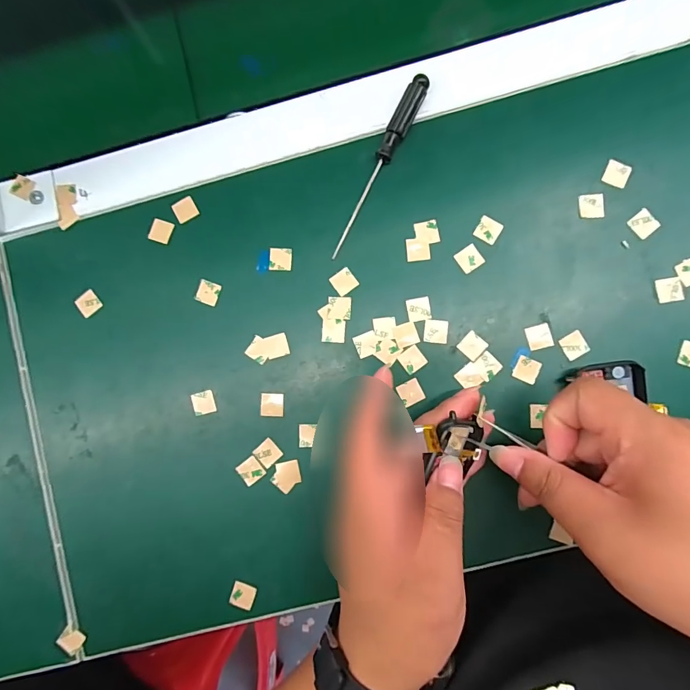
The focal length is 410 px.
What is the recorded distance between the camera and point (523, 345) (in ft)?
0.890

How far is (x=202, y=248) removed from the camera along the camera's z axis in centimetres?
29.2

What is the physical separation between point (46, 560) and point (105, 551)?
0.127 ft

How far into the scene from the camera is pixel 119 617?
280mm

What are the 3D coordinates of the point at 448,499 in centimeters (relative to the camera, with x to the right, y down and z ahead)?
(5.5, 8.2, 21.8)

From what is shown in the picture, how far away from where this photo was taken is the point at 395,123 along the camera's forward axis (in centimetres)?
27.4

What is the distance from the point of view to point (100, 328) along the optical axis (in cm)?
29.2

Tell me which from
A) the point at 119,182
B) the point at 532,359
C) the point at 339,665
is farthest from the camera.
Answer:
the point at 119,182

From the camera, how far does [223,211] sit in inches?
11.49

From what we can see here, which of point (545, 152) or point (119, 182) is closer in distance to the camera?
point (545, 152)

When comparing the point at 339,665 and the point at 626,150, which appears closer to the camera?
the point at 339,665

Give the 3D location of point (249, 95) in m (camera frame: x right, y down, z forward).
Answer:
(-0.069, -0.180, 0.297)

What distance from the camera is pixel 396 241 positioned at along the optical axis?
11.04 inches

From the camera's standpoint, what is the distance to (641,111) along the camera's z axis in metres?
0.274

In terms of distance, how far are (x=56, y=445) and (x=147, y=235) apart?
0.160m

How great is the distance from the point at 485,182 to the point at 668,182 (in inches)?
4.63

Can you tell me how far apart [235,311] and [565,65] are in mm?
279

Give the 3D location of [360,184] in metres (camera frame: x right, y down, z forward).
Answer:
(0.011, -0.110, 0.283)

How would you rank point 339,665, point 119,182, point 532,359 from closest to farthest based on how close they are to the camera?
point 339,665, point 532,359, point 119,182

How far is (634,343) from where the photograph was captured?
266 millimetres

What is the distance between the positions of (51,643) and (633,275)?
0.458 meters

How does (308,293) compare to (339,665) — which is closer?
(339,665)

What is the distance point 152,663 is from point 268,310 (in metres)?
0.691
